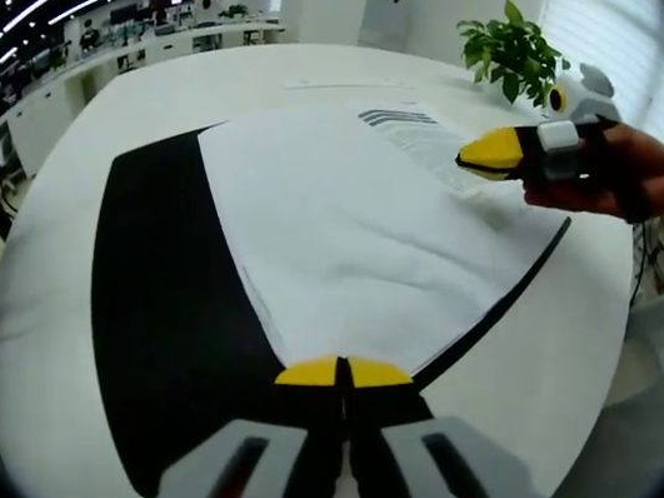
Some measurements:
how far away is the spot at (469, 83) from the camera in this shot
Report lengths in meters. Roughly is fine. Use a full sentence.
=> The estimated depth of the spot at (469, 83) from the camera is 0.76 m.
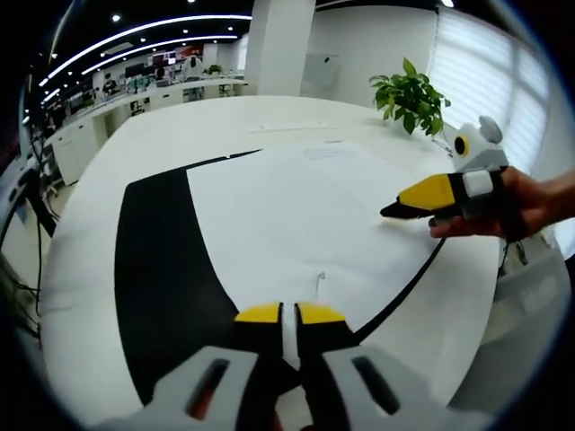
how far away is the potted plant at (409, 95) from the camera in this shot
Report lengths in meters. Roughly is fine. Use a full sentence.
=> The estimated depth of the potted plant at (409, 95) from the camera is 0.58 m.
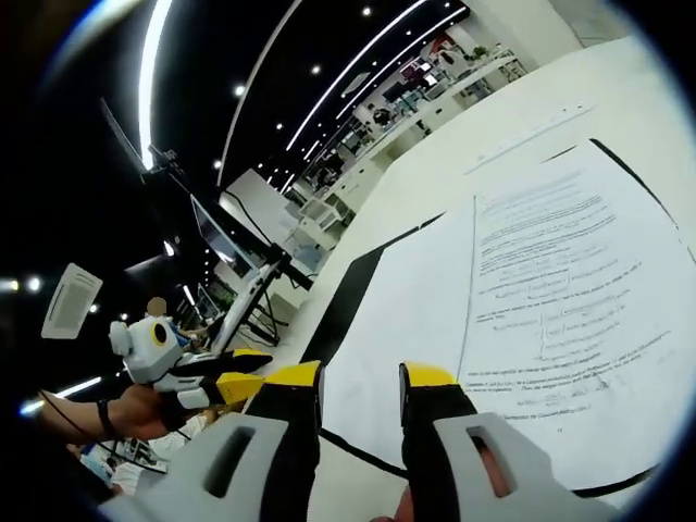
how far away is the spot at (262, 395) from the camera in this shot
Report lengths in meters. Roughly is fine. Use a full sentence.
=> The estimated depth of the spot at (262, 395) from the camera is 0.06 m.
